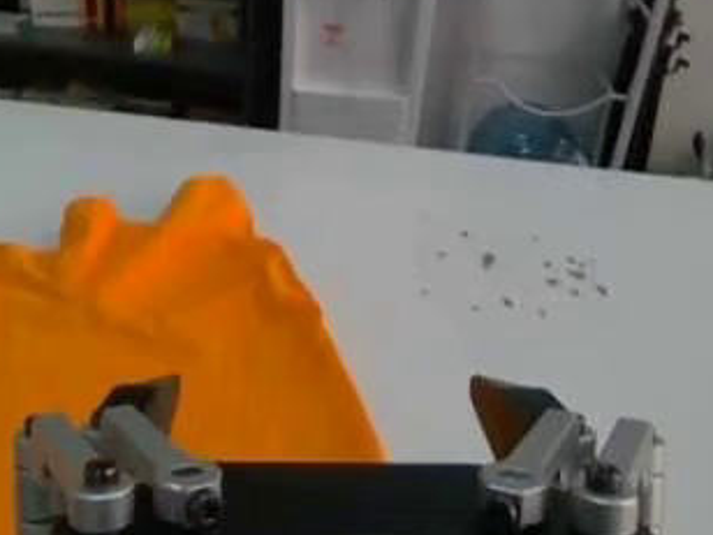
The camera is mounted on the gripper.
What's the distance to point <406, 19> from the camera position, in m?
1.494 meters from the camera.
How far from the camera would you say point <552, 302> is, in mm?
Estimated at 469 millimeters.
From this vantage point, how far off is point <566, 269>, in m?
Maybe 0.498 meters.
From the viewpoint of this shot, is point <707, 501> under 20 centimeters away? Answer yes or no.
no
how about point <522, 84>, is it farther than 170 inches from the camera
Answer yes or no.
no
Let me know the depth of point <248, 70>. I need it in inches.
That's 65.2 inches.
